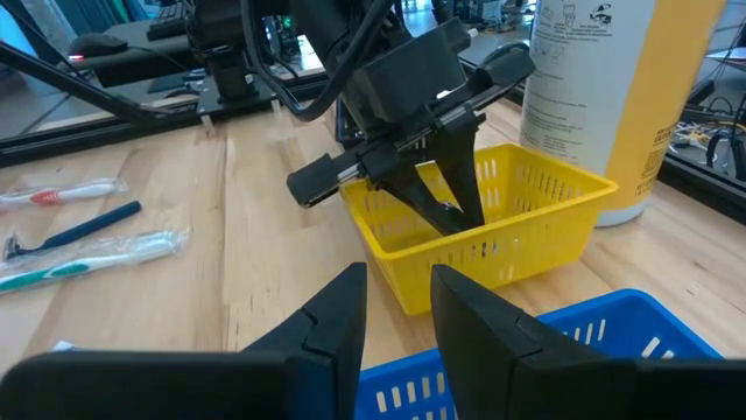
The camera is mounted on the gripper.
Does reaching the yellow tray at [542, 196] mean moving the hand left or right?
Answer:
right
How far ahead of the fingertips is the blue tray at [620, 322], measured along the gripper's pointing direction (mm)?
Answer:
55
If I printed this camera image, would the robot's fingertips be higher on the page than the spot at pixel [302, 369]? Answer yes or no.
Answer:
Yes
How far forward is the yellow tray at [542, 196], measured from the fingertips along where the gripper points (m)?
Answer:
0.174
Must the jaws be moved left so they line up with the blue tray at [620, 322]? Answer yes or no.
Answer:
No
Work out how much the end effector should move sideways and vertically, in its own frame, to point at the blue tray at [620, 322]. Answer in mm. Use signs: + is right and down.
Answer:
[110, 58]
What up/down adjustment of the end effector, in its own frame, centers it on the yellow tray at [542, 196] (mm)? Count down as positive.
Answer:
33
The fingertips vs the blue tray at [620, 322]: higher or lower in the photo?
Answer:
Higher
